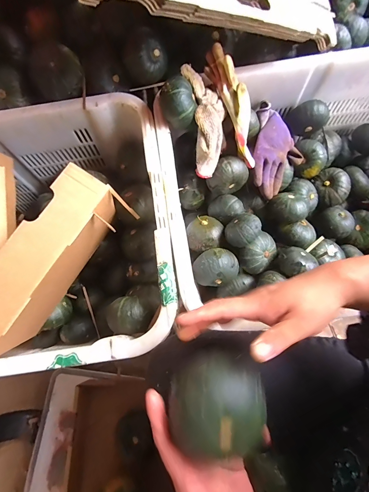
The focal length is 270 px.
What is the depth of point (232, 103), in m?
0.47
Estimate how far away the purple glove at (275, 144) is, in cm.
56.2
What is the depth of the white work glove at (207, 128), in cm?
47.4
